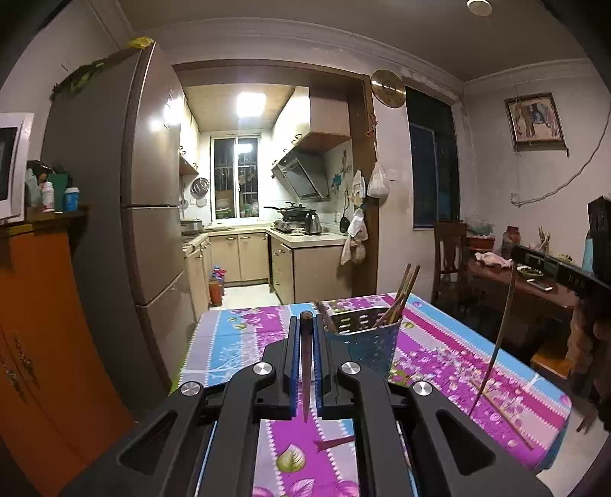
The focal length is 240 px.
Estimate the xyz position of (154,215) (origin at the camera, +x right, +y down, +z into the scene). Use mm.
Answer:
(-609, -184, 797)

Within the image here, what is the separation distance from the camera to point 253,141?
3.325m

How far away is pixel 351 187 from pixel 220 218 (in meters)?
2.284

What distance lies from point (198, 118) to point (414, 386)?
333.2 cm

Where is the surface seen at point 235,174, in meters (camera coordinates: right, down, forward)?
(-1.072, -1.321, 3.357)

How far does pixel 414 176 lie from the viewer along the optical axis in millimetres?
1747

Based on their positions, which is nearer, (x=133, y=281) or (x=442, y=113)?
(x=133, y=281)

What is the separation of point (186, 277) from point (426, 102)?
8.326 feet

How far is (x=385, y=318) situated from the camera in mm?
419

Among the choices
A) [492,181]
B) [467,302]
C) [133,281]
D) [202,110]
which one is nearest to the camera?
[133,281]

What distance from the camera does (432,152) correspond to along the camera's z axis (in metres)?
1.800

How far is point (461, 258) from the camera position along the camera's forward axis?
1.838 meters

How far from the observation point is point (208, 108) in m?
2.194

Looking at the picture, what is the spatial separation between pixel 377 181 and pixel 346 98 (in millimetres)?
865

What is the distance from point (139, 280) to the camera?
26.42 inches

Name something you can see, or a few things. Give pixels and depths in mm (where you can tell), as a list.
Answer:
- side table (534, 290)
- flowered tablecloth (439, 351): 479 mm
- wooden chopstick (305, 367)
- blue perforated utensil holder (366, 344): 370 mm
- wooden chair (450, 260): 1877 mm

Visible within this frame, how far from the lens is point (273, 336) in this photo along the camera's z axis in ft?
1.972

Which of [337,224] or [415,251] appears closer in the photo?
[415,251]
